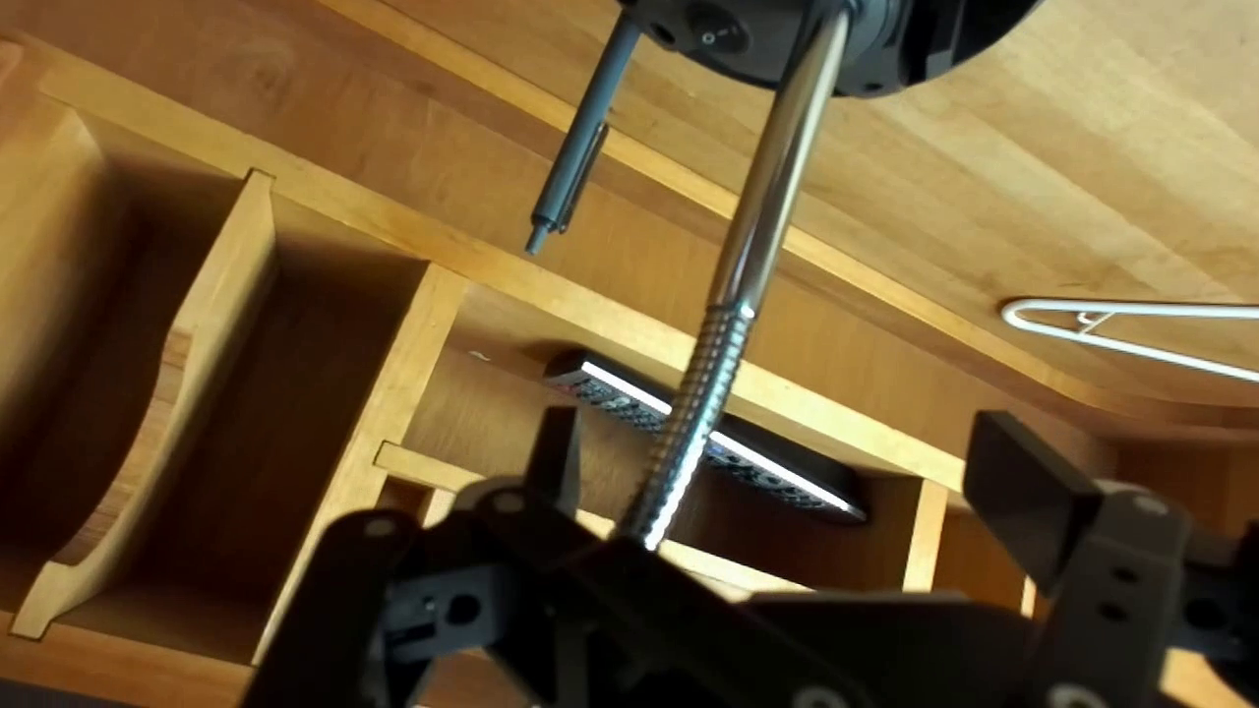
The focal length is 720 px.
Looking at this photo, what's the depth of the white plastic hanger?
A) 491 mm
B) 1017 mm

A)

